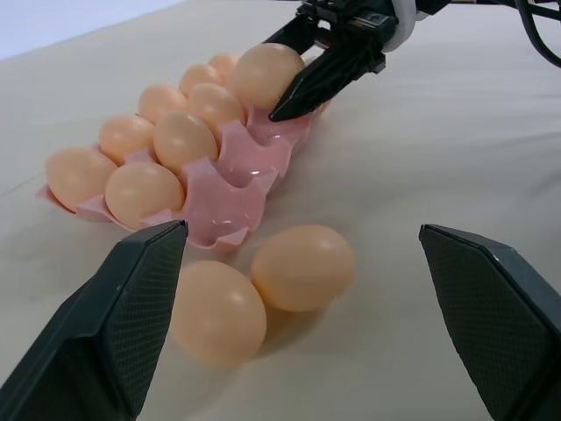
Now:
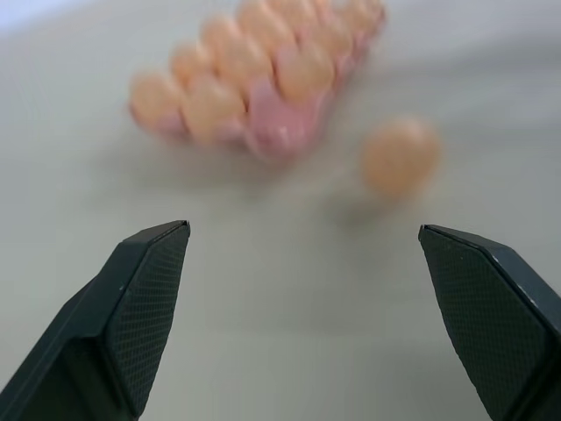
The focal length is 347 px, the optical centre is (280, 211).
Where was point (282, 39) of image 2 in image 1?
[230, 116]
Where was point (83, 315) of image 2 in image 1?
on the gripper
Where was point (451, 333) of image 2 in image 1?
on the gripper
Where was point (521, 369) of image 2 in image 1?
on the gripper
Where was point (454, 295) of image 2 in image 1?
on the gripper
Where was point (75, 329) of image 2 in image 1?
on the gripper
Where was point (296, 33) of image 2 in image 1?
[247, 108]
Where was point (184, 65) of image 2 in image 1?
[118, 141]
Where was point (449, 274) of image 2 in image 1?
on the gripper
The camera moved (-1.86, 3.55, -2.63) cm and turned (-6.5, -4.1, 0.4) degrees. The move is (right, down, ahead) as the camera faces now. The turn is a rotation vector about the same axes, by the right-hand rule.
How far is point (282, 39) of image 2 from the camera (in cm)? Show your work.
Same point in image 1: (230, 116)
Lens distortion: small
With the camera's turn undone = (230, 116) rotated by (6.5, 4.1, -0.4) degrees = (253, 73)
Shift in y = 73 - 39 = 34 px
Pixels from centre = 73 - 211 = -138 px
Depth = (focal length * move down - pixels from centre * move ahead) / shift = (347 * 3.55 - (-138) * (-2.63)) / 34 = (1231.85 - 362.94) / 34 = 868.91 / 34 = 25.6 cm
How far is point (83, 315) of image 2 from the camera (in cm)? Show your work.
Same point in image 1: it moves with the camera, so can't triangulate
Depth by eye ≈ 5.9 cm
